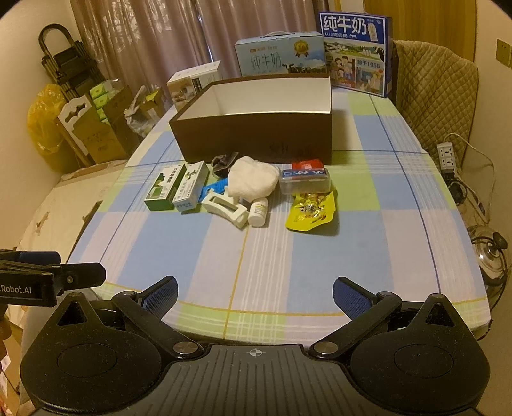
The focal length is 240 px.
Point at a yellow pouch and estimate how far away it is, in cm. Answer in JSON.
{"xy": [312, 210], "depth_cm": 37.2}
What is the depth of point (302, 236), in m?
0.363
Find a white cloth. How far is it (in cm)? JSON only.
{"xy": [253, 179], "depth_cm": 38.8}
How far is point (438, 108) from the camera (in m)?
0.646
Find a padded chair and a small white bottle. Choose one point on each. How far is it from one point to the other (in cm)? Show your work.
Padded chair: pixel (435, 96), depth ≈ 61.9 cm
Small white bottle: pixel (258, 212), depth ≈ 37.7 cm
Gap across the image ≈ 81.8 cm
Depth gap = 61.9 - 37.7 = 24.2 cm
Straight-line distance = √(gap across the image² + depth gap²) = √(81.8² + 24.2²) = 85.3 cm
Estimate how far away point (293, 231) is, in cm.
37.1
